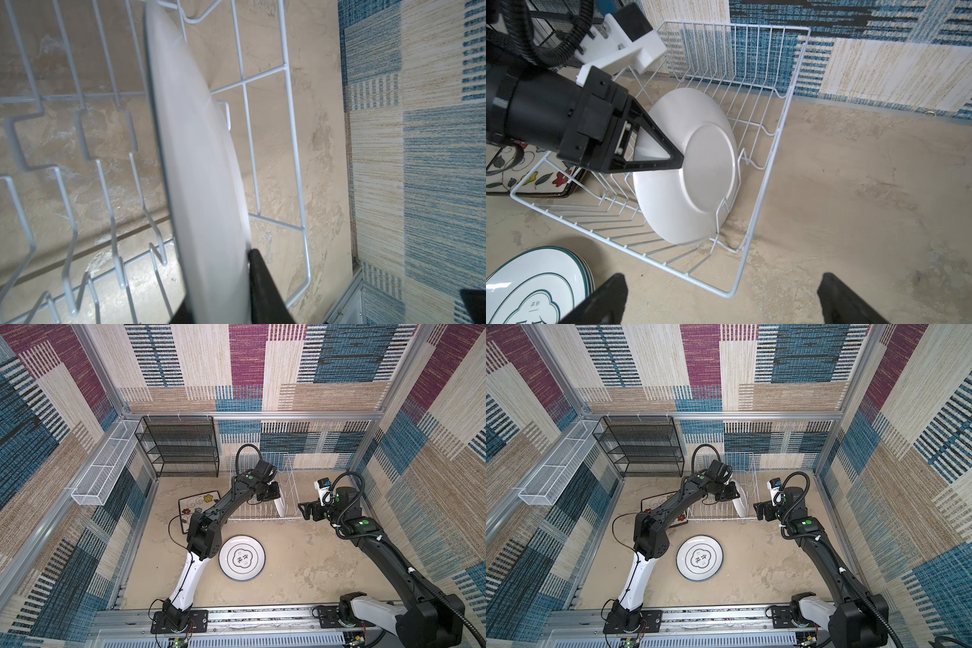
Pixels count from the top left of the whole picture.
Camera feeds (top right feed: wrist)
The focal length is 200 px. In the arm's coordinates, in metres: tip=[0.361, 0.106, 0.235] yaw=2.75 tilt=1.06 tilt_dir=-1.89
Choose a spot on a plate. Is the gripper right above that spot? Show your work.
Plate: at (689, 189)
Going straight down, the gripper lands at: (744, 307)
Gap right in the image ≈ -0.054 m
Gap up in the image ≈ 0.105 m
Image right, in the arm's axes = (cos(yaw), sin(yaw)) = (cos(2.75), sin(2.75)) = (-0.924, 0.382)
Image up, in the arm's axes = (-sin(yaw), cos(yaw)) = (-0.382, -0.924)
Move = gap right × image right + gap up × image up = -0.054 × (-0.924, 0.382) + 0.105 × (-0.382, -0.924) = (0.010, -0.118) m
New position = tip + move = (0.361, 0.106) + (0.010, -0.118) = (0.371, -0.012) m
Distance to move = √(0.010² + (-0.118)²) = 0.118 m
Lined up (within 0.02 m)? 0.118 ≥ 0.02, so no
